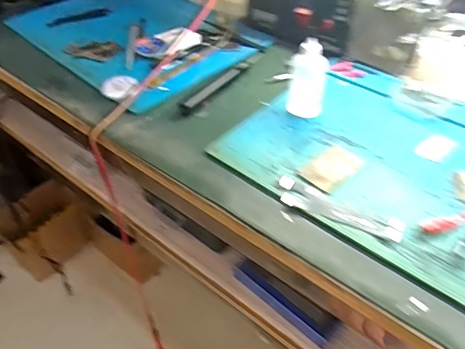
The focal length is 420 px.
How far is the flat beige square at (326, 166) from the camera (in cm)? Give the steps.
Edge pixels: (311, 184), (352, 152)
Physical span ≈ 5.0 cm
Apparent span = sqrt((352 - 311)^2 + (184 - 152)^2) = 52 px
Depth = focal length * physical span / apparent span = 420 * 5.0 / 52 = 40.4 cm
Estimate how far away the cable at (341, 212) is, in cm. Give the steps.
Edge pixels: (278, 185), (403, 237)
Physical span ≈ 11.8 cm
Apparent span = sqrt((403 - 278)^2 + (237 - 185)^2) = 135 px
Depth = focal length * physical span / apparent span = 420 * 11.8 / 135 = 36.7 cm
